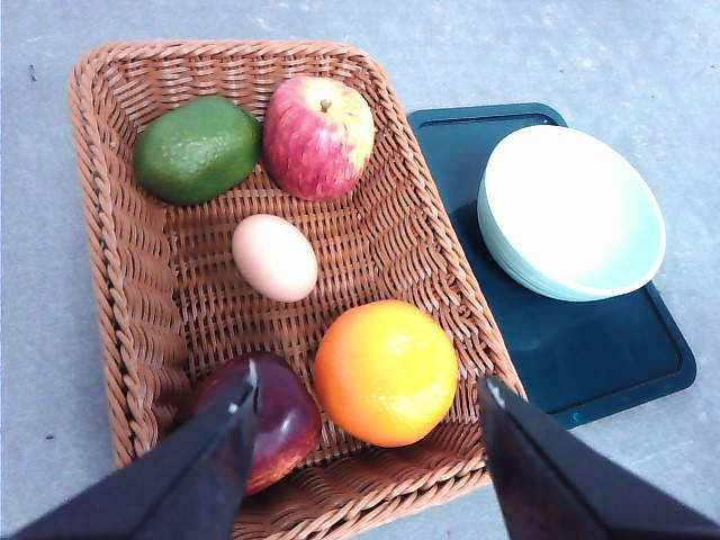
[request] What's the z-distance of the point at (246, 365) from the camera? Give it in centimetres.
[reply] Looks like 24.5 cm.
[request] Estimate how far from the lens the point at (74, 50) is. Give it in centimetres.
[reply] Depth: 37.9 cm.
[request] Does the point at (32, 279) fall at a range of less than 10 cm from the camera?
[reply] no
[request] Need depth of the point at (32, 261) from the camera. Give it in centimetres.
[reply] Roughly 30.3 cm.
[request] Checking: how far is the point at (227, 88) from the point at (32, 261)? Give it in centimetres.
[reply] Estimated: 16.2 cm.
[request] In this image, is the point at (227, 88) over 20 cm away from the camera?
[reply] yes
